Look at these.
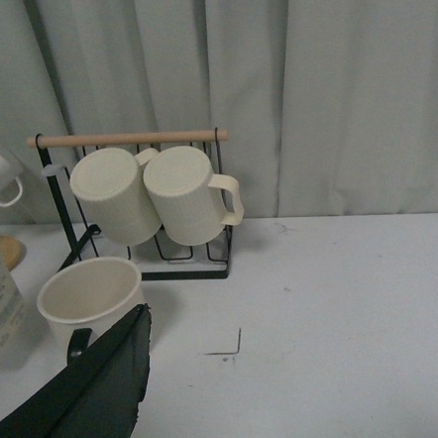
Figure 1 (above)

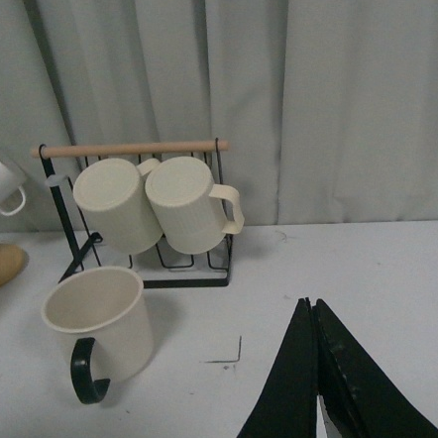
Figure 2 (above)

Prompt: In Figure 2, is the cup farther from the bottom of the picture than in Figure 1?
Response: No.

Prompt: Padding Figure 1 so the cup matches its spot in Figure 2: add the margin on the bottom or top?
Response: Top.

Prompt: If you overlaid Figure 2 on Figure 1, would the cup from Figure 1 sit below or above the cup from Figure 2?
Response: Above.

